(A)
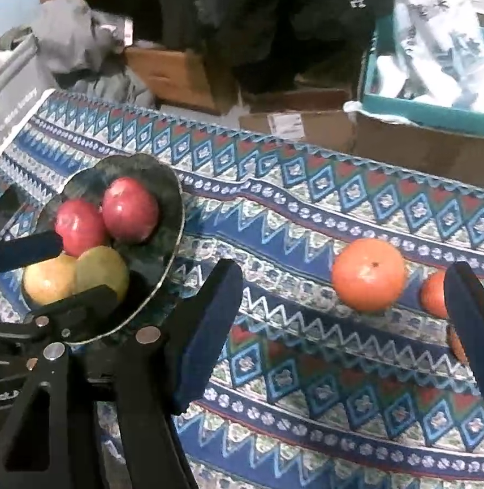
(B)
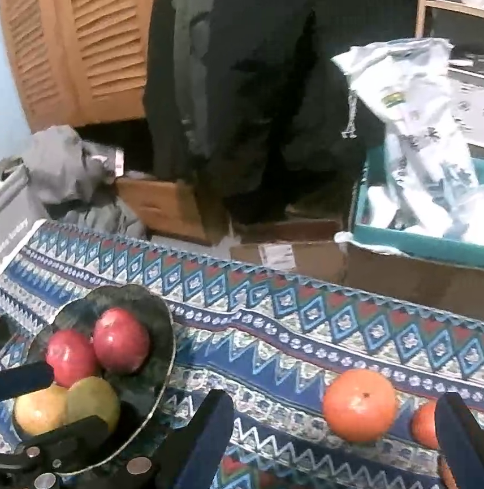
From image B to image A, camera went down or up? down
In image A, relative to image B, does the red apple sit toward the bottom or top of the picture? top
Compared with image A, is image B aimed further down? no
